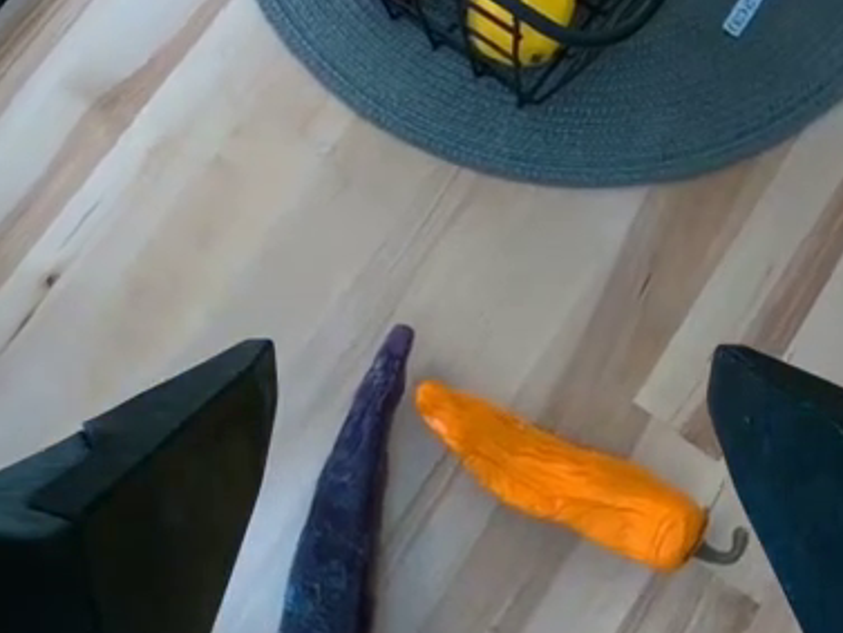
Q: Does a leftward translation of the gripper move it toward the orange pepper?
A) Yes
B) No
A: B
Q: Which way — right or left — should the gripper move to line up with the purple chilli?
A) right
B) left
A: B
